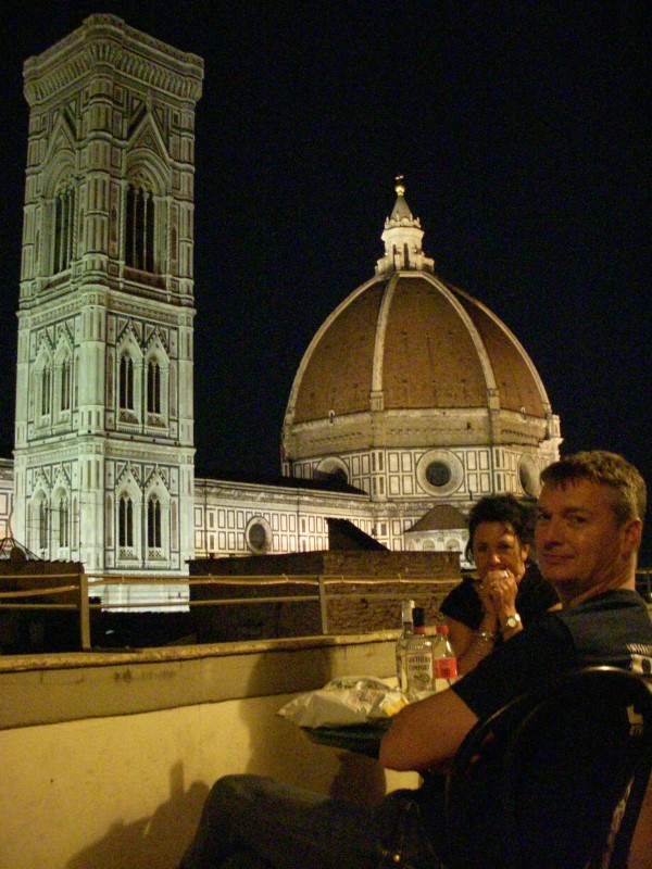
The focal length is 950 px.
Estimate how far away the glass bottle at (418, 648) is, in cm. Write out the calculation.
Edges: (418, 606), (420, 699)
Physical size ≈ 23.9 cm
Size in pixels = sqrt((420 - 418)^2 + (699 - 606)^2) = 93 px
Distance = focal length * physical size / size in pixels = 950 * 23.9 / 93 = 244.1 cm
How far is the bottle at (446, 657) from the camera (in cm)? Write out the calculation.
Edges: (440, 624), (446, 688)
Physical size ≈ 16.6 cm
Size in pixels = sqrt((446 - 440)^2 + (688 - 624)^2) = 64 px
Distance = focal length * physical size / size in pixels = 950 * 16.6 / 64 = 246.4 cm
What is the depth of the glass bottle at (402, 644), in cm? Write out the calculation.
Edges: (411, 600), (400, 689)
Physical size ≈ 24.1 cm
Size in pixels = sqrt((411 - 400)^2 + (689 - 600)^2) = 90 px
Distance = focal length * physical size / size in pixels = 950 * 24.1 / 90 = 254.4 cm
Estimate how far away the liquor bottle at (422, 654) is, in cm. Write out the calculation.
Edges: (420, 607), (419, 699)
Physical size ≈ 23.8 cm
Size in pixels = sqrt((420 - 419)^2 + (699 - 607)^2) = 92 px
Distance = focal length * physical size / size in pixels = 950 * 23.8 / 92 = 245.8 cm
